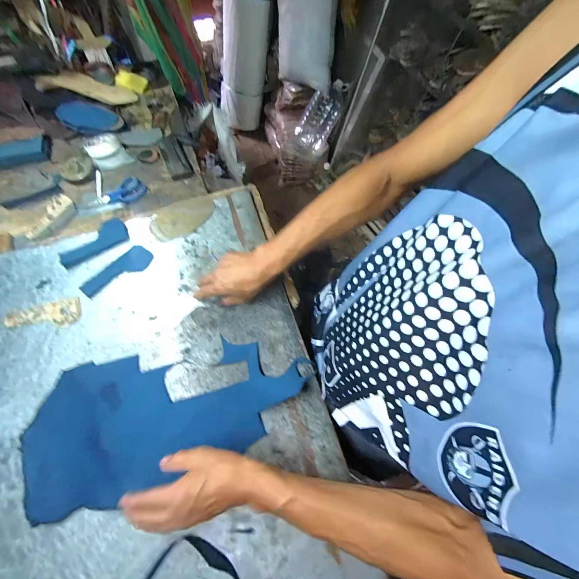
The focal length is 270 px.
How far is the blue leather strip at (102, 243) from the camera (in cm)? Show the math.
Edges: (60, 260), (126, 226)
Real span ~ 15.5 cm
Span in pixels = sqrt((126 - 60)**2 + (260 - 226)**2) = 74 px
Distance from the camera = focal length * real span / span in pixels = 270 * 15.5 / 74 = 56.6 cm
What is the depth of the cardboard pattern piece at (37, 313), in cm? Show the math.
Edges: (4, 325), (81, 308)
Real span ~ 14.7 cm
Span in pixels = sqrt((81 - 4)**2 + (325 - 308)**2) = 79 px
Distance from the camera = focal length * real span / span in pixels = 270 * 14.7 / 79 = 50.2 cm
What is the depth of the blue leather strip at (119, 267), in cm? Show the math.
Edges: (86, 296), (148, 251)
Real span ~ 15.4 cm
Span in pixels = sqrt((148 - 86)**2 + (296 - 251)**2) = 77 px
Distance from the camera = focal length * real span / span in pixels = 270 * 15.4 / 77 = 54.0 cm
